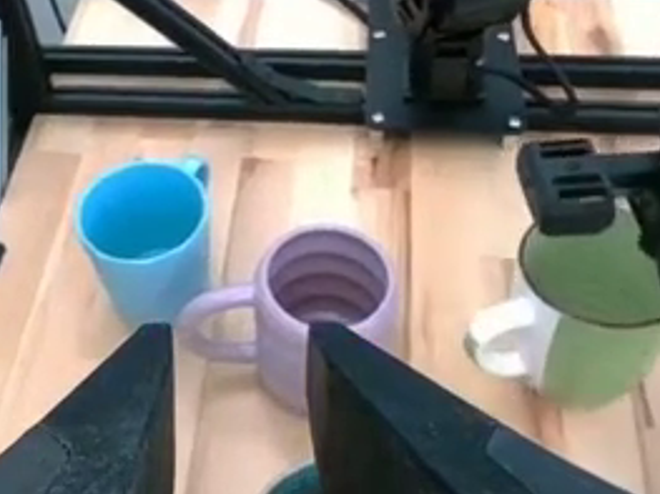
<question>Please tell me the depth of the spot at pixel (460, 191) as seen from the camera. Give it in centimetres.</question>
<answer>66.8 cm</answer>
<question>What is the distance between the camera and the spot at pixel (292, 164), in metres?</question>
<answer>0.681 m</answer>
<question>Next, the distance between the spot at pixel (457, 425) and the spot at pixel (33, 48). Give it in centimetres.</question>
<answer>66.5 cm</answer>
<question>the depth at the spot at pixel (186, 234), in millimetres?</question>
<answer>572 mm</answer>
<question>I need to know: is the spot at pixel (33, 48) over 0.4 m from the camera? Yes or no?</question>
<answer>yes</answer>
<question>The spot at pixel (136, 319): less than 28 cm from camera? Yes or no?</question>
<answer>no</answer>
